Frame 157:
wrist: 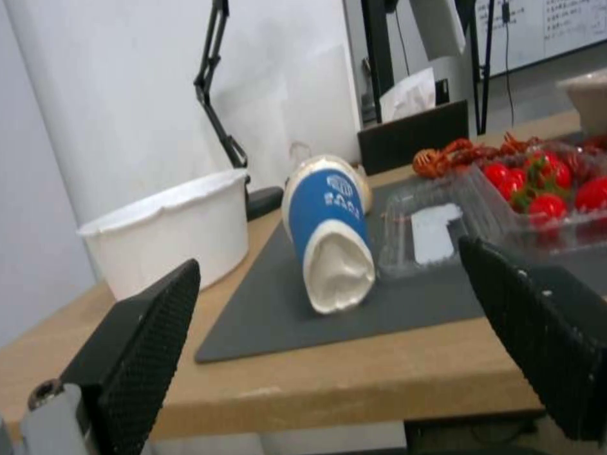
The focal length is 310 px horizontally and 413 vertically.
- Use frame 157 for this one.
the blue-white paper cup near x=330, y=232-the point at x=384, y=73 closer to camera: The blue-white paper cup near x=330, y=232.
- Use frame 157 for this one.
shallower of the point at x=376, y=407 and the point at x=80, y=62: The point at x=376, y=407.
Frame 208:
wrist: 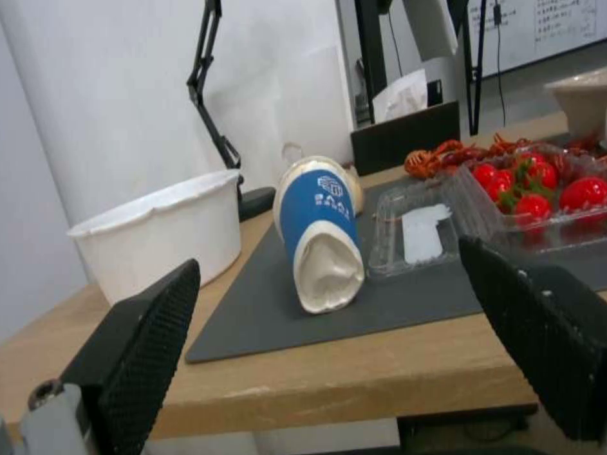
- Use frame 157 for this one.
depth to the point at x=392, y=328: 228 millimetres.
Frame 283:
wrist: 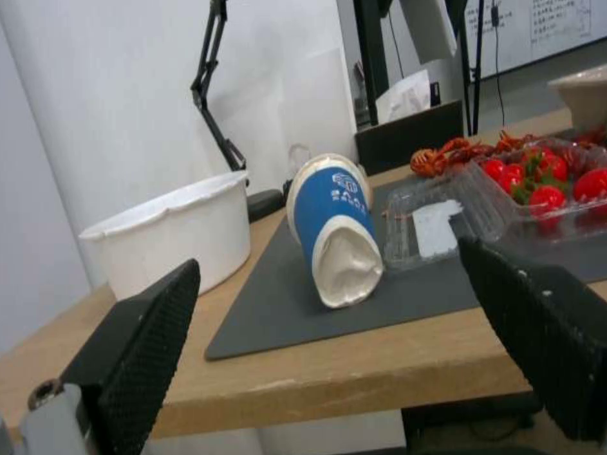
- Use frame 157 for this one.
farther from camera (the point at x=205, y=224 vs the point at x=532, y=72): The point at x=532, y=72.
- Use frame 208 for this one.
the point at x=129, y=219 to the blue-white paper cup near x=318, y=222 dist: 222 millimetres.
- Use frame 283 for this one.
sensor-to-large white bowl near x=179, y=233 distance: 361 millimetres.
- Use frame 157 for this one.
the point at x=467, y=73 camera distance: 2446 millimetres.
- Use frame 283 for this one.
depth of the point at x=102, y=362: 71 millimetres.
